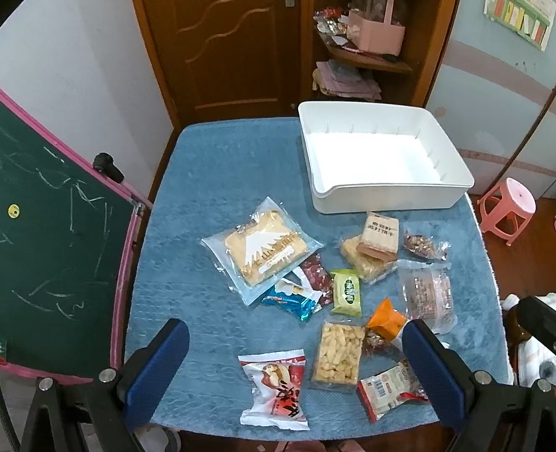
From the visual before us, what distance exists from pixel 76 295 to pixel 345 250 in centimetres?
55.3

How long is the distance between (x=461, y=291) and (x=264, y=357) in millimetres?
342

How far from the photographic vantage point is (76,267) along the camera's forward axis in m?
0.43

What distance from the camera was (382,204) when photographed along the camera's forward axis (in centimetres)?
40.8

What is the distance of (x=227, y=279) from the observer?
0.39 meters

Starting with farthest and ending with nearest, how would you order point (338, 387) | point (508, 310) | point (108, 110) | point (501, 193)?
point (501, 193) > point (108, 110) > point (508, 310) > point (338, 387)

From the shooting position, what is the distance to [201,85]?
131.1 centimetres

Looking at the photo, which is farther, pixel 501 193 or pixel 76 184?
pixel 501 193

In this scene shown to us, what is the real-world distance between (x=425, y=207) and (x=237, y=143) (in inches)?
16.23

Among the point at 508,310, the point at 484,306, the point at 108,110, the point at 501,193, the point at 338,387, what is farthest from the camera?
the point at 501,193

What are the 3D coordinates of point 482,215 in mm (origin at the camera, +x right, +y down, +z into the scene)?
(1169, -88, 1137)

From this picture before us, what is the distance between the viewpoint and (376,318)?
30.1 centimetres

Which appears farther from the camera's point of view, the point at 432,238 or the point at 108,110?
the point at 108,110

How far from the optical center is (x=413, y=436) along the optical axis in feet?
2.15

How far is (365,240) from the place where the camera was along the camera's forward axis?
35.4cm

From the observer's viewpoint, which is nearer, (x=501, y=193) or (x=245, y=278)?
(x=245, y=278)

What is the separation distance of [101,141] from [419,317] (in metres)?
1.15

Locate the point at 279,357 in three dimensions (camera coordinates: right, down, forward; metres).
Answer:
(0.000, 0.179, 0.318)

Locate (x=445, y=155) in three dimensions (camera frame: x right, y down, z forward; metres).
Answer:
(0.345, -0.156, 0.440)

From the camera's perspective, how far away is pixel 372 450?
0.65 m

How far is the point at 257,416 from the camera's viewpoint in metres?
0.25

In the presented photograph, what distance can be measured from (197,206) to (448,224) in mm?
481

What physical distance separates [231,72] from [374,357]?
147.5cm
